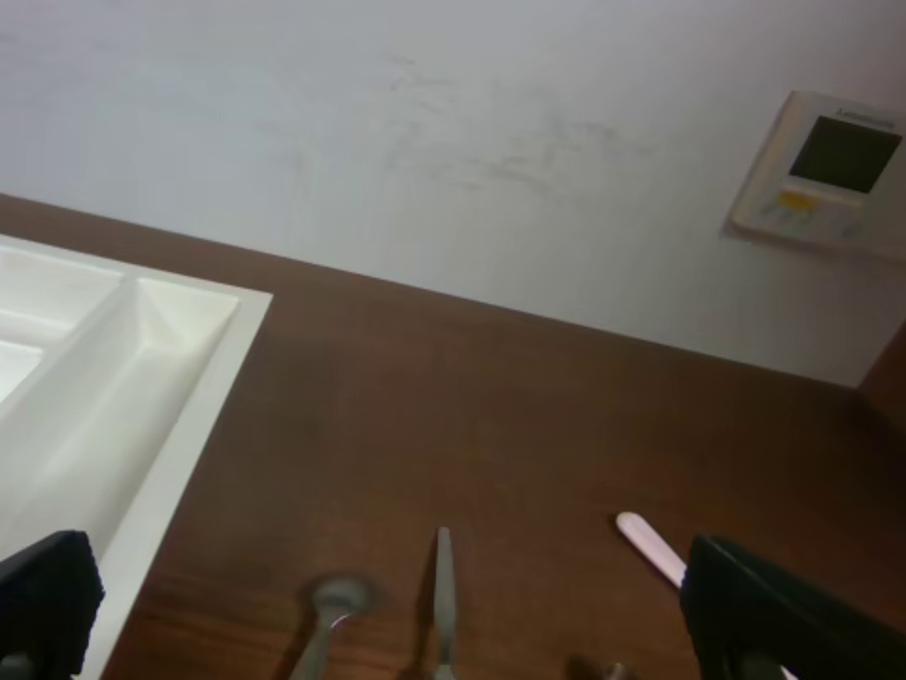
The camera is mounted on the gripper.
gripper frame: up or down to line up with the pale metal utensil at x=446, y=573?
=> down
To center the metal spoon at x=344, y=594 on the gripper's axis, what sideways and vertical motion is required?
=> 20 mm left, then 163 mm down
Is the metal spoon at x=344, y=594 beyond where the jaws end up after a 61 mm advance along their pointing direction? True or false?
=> true
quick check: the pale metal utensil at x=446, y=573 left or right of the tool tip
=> right
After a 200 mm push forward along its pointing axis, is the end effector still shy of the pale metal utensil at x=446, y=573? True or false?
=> false
